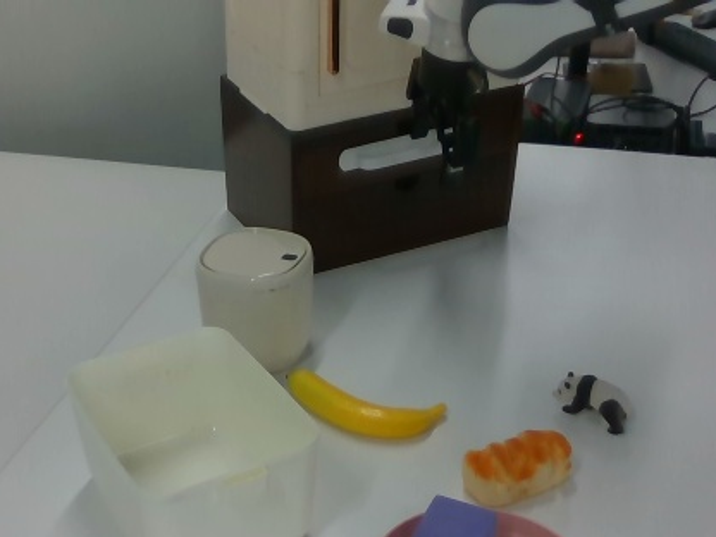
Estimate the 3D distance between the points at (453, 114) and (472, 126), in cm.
3.0
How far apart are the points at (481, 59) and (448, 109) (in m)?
0.19
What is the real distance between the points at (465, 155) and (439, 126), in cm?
4.7
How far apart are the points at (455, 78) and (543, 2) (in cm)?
21.4
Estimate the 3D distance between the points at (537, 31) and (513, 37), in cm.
2.3
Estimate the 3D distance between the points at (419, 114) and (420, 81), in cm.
10.2
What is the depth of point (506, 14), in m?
1.00
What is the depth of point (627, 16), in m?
0.95
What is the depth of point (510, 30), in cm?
100.4
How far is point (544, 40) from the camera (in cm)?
100.0
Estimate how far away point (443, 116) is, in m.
1.25
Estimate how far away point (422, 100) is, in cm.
128.2
